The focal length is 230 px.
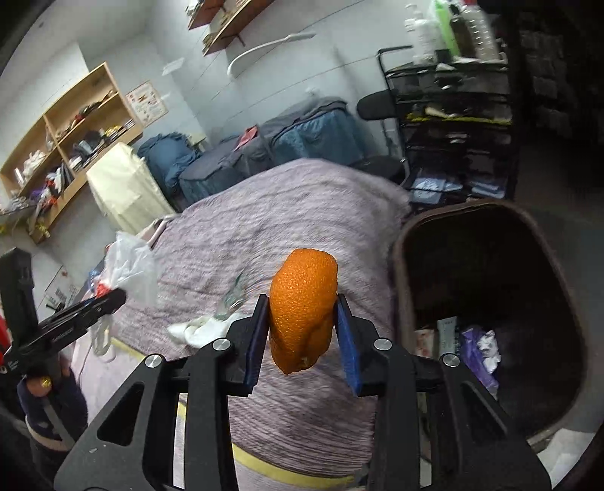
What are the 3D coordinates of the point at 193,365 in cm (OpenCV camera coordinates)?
(-3.6, 4.0, 6.2)

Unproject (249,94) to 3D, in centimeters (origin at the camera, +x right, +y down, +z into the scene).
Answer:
(-43.1, -120.9, 155.8)

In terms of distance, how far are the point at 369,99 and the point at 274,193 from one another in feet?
2.61

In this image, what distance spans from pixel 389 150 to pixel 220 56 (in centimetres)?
160.4

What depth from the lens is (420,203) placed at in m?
0.58

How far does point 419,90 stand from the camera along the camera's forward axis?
435 millimetres

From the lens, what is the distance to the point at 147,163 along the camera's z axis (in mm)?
1983

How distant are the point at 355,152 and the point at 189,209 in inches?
32.04

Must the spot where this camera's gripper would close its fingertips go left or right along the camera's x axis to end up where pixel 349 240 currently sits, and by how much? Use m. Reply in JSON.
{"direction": "right", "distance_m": 0.048}

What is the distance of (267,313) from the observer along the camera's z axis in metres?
0.11

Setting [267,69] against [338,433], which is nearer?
[338,433]

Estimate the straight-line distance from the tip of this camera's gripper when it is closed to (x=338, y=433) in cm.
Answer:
10.8

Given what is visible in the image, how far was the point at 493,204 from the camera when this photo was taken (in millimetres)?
232

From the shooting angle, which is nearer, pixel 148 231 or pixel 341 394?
pixel 341 394

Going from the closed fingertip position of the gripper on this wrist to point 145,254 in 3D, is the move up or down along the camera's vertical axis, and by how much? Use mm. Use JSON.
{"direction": "up", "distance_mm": 26}

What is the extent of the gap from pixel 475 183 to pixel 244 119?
1.95 meters

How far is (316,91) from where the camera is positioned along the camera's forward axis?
117.4cm

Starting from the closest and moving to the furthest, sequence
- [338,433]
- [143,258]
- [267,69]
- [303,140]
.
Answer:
[338,433], [143,258], [303,140], [267,69]

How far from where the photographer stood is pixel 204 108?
2181 millimetres

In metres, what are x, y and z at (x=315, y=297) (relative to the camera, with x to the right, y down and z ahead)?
(0.006, 0.025, 0.108)

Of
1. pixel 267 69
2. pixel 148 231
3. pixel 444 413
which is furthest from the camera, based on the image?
pixel 267 69

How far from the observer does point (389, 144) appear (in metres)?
1.01

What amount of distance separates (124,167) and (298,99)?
131.8 centimetres

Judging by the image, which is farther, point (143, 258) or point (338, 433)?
point (143, 258)

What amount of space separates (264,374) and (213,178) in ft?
4.00

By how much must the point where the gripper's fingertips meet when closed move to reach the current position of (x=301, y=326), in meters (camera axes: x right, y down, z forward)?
(-0.002, 0.001, -0.027)

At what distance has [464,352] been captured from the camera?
0.32 meters
